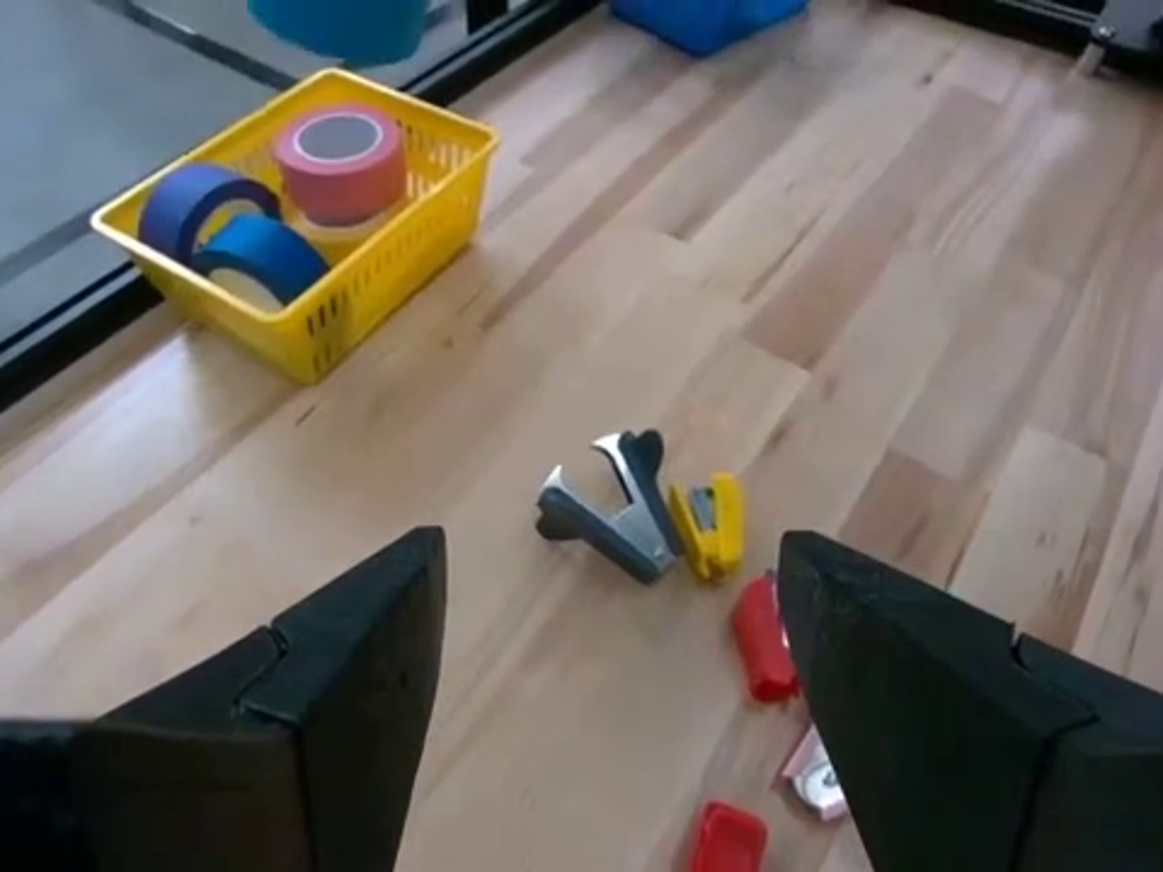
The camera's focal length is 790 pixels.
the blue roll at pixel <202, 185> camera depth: 33.5 centimeters.
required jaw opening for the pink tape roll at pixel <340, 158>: 5.7 centimeters.
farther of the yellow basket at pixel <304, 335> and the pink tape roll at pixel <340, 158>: The pink tape roll.
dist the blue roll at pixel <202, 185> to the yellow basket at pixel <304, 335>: 8.5 centimeters.
